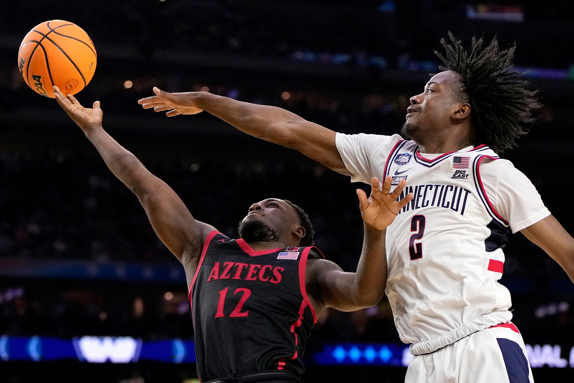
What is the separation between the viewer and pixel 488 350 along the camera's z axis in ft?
9.60

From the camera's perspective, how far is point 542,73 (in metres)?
19.8

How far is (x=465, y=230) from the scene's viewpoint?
3.13 meters

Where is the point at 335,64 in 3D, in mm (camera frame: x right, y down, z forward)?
(1474, -3839, 18891)

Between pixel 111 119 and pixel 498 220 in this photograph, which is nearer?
pixel 498 220

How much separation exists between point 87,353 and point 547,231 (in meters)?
10.3

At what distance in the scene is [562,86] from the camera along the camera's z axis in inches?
768

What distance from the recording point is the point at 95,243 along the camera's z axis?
13641mm

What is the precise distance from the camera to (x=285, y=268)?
383 cm

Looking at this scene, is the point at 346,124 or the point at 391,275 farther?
the point at 346,124

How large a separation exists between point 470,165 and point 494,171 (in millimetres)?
127

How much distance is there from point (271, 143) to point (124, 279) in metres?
7.87

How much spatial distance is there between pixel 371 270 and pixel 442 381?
0.63m

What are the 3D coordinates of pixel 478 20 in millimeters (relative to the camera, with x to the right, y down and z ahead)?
(6591, -5870, 21453)

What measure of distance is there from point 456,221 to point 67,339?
10.1m

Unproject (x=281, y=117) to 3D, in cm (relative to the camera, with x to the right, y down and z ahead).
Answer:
(-3, -45, 385)

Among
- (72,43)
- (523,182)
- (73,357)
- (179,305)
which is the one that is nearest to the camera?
(523,182)

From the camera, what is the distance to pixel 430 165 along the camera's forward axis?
3.34 m

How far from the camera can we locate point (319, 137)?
3.75m

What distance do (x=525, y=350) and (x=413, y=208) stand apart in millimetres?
879

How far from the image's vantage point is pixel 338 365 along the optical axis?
41.2 feet

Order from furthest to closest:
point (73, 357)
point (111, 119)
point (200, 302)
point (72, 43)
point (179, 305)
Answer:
point (111, 119) > point (179, 305) > point (73, 357) > point (72, 43) > point (200, 302)

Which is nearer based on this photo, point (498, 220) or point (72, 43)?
point (498, 220)
